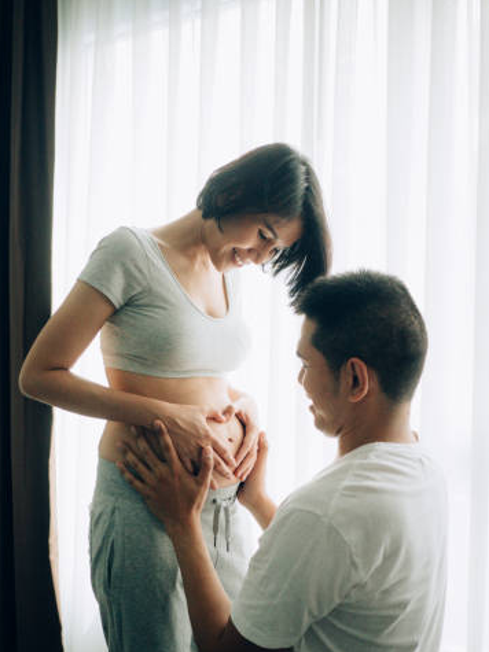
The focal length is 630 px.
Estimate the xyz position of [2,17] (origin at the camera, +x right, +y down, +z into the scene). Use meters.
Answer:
(-0.78, -0.99, 2.04)

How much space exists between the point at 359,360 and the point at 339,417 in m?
0.10

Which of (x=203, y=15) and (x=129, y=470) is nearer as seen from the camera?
(x=129, y=470)

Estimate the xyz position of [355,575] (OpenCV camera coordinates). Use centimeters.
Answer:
(14, 32, 80)

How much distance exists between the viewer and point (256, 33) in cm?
169

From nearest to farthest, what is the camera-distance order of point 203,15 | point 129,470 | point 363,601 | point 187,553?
point 363,601
point 187,553
point 129,470
point 203,15

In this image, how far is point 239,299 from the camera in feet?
4.71

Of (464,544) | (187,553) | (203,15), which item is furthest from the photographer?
(203,15)

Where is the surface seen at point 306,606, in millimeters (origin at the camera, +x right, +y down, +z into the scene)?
(80, 358, 803)

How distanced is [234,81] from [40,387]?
1.05 m

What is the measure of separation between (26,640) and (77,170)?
59.2 inches

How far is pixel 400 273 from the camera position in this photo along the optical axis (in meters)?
1.51

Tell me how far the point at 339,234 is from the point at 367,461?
0.83 meters

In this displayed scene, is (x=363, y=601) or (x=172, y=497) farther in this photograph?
(x=172, y=497)

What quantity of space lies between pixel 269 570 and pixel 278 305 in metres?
0.93

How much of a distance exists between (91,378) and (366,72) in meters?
1.19

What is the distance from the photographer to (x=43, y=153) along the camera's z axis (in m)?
2.00

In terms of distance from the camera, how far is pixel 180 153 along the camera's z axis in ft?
6.10

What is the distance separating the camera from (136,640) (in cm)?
117

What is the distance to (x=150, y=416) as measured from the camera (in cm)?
118

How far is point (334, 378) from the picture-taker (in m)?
0.94

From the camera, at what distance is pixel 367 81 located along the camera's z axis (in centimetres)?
156
